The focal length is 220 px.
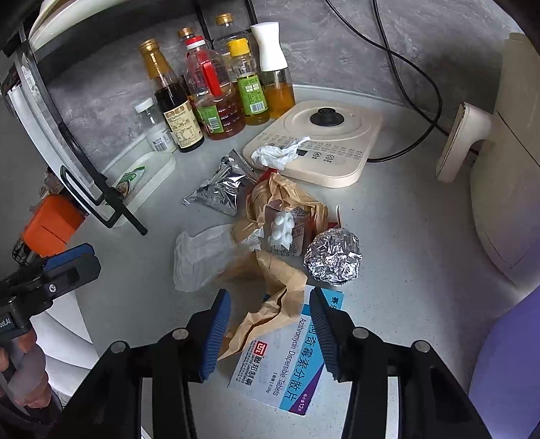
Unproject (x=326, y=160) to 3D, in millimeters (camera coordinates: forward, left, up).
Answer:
(254, -69, 73)

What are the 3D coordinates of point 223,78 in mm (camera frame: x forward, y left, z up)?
(323, 80, 251)

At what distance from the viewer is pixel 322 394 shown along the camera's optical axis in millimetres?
126

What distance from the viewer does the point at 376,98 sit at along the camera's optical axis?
0.32 m

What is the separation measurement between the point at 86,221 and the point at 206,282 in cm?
36.7

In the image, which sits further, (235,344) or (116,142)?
(116,142)

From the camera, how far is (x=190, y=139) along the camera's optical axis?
0.38m

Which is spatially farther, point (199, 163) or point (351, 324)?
point (199, 163)

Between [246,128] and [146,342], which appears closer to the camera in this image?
[146,342]

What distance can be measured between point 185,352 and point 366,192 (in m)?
0.25

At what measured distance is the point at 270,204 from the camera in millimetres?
189

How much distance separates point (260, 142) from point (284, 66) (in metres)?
0.17

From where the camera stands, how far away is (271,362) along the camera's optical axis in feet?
0.44

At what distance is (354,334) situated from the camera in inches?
2.75

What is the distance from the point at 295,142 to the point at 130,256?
0.27 meters

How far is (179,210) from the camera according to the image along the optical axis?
0.959 feet

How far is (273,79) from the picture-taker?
348 millimetres

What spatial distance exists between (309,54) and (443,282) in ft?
1.40

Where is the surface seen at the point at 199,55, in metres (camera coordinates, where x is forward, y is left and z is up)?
(0.281, 0.118, 0.284)

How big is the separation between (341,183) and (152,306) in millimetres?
253

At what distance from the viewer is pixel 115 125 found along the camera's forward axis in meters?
0.34

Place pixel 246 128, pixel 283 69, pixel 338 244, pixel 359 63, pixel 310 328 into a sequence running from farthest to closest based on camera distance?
pixel 246 128 → pixel 283 69 → pixel 359 63 → pixel 338 244 → pixel 310 328

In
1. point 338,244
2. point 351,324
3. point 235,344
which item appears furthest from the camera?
point 338,244
